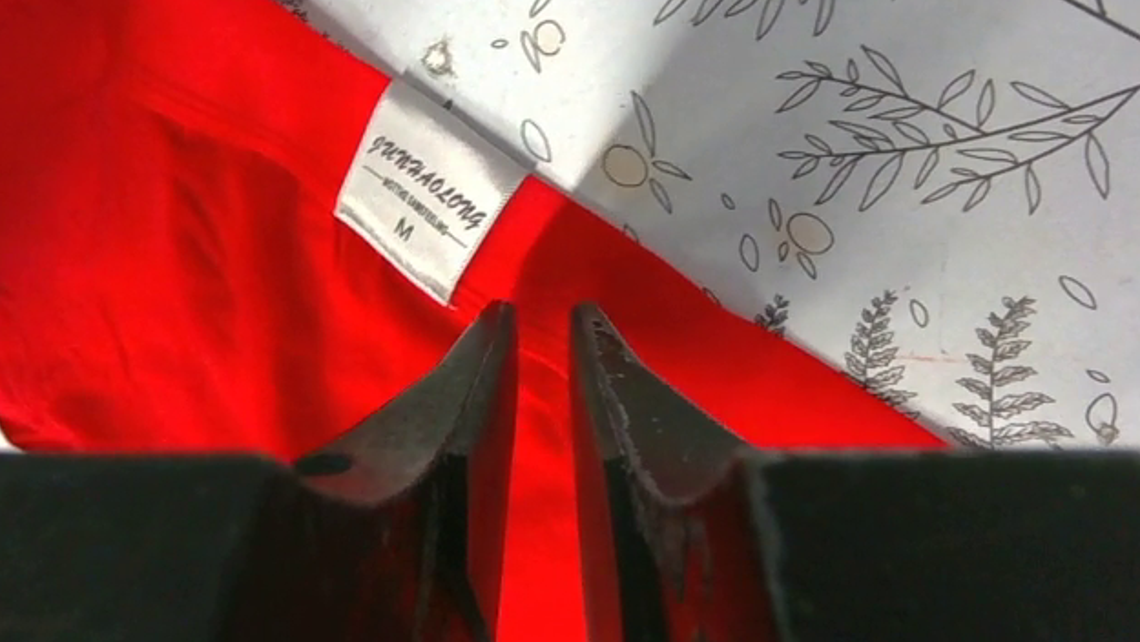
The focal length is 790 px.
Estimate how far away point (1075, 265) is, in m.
0.119
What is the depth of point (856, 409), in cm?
14.1
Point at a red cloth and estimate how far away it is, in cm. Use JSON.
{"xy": [95, 238], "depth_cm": 20.7}
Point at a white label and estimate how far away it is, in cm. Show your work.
Pixel: (433, 181)
Edge pixels: (359, 145), (482, 236)
Apparent span = sqrt((482 - 359)^2 + (236 - 145)^2) = 153 px
Actual span: about 3.2 cm
Depth = focal length * actual span / apparent span = 790 * 3.2 / 153 = 16.5 cm
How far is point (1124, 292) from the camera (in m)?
0.117
